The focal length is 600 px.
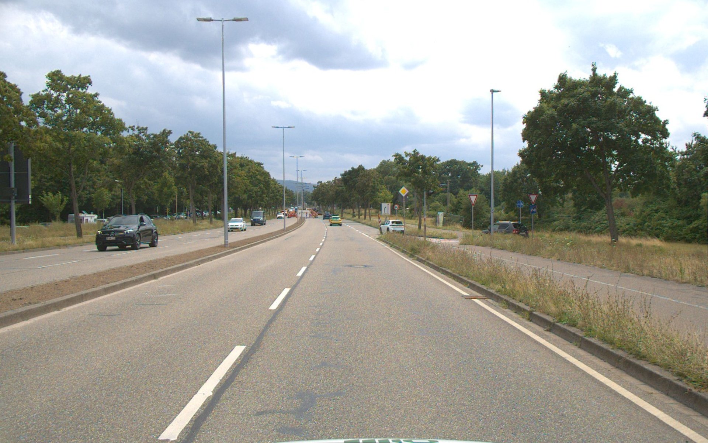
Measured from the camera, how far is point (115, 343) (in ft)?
23.7

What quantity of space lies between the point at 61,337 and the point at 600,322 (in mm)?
6761

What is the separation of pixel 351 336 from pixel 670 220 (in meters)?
71.2

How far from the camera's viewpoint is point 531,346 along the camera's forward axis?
7.35m

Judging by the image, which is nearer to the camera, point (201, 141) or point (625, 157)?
point (625, 157)

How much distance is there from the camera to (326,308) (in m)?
10.2

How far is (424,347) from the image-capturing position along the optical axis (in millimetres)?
7195

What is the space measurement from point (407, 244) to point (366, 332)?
19.3m

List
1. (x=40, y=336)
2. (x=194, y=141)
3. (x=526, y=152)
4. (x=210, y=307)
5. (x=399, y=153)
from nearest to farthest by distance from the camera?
(x=40, y=336)
(x=210, y=307)
(x=526, y=152)
(x=399, y=153)
(x=194, y=141)

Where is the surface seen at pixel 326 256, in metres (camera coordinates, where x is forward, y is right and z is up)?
(24.24, -1.35, -1.48)

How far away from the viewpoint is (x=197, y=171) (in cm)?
7814

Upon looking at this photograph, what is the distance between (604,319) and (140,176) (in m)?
51.6

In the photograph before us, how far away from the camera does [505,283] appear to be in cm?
1174

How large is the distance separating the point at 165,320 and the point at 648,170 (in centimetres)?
3657

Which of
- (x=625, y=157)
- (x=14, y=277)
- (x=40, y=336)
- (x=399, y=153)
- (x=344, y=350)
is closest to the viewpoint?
(x=344, y=350)

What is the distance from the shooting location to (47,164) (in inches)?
1555

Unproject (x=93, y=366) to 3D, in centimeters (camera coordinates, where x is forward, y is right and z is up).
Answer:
(612, -273, -145)

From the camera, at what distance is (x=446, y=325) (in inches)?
343

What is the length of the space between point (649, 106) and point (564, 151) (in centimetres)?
565

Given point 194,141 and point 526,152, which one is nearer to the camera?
point 526,152

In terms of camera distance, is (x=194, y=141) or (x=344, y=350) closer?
(x=344, y=350)

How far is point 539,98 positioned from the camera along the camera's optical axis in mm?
42981

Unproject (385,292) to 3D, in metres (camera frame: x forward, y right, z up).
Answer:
(12.42, 0.53, -1.49)
